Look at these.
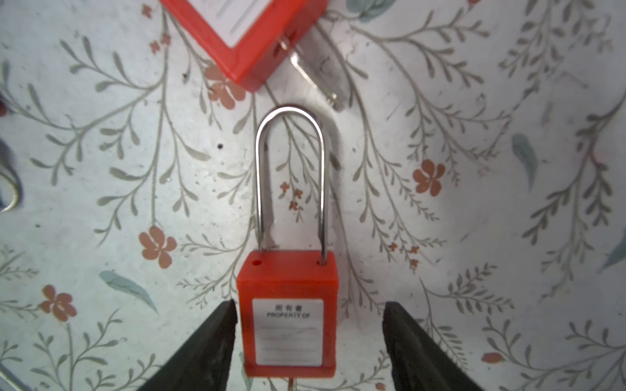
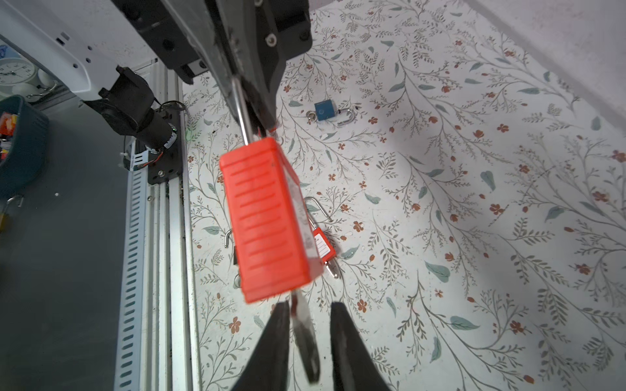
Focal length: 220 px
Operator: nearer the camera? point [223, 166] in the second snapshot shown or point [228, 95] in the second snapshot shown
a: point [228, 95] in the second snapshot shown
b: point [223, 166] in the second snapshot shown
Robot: b
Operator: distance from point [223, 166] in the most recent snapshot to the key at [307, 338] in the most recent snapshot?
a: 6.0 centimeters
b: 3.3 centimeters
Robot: a
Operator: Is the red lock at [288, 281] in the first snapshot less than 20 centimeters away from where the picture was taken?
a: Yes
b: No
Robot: a
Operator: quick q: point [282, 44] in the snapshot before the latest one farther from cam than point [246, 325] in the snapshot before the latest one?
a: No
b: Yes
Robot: a
